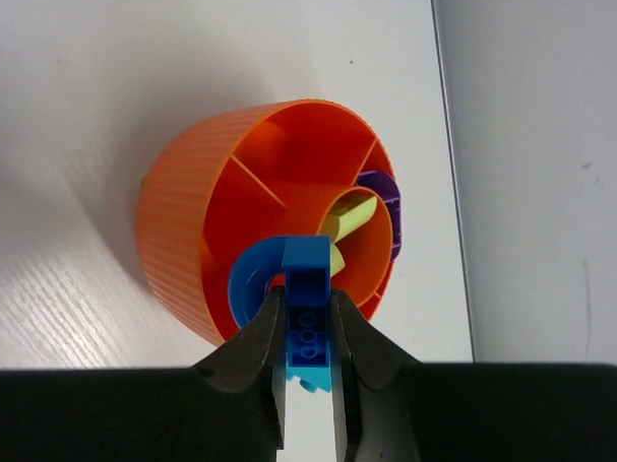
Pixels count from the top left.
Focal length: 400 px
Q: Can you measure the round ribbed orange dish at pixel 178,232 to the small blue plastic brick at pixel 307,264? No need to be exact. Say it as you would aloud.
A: eight centimetres
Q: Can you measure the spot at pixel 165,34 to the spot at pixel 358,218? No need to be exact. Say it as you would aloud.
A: sixteen centimetres
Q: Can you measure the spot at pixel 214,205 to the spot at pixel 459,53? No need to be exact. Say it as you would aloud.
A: forty centimetres
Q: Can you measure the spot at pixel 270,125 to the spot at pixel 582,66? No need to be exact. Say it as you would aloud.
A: thirty-six centimetres
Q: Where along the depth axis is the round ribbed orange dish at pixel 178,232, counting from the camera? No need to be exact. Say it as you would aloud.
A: eighteen centimetres
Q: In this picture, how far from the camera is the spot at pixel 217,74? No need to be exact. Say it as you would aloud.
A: twenty-six centimetres
